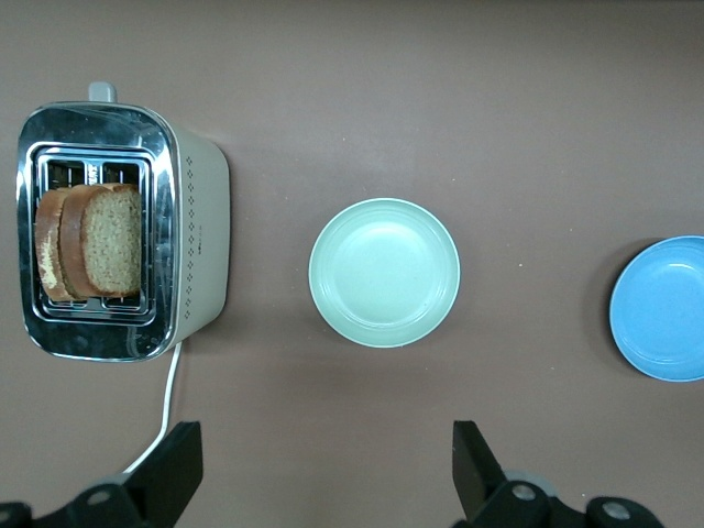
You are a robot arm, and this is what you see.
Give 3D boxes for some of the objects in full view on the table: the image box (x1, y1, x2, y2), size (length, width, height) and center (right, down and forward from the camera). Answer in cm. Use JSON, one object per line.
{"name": "light green plate", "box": [309, 198, 460, 348], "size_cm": [19.4, 19.3, 1.9], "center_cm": [4.3, 1.3, 57.7]}

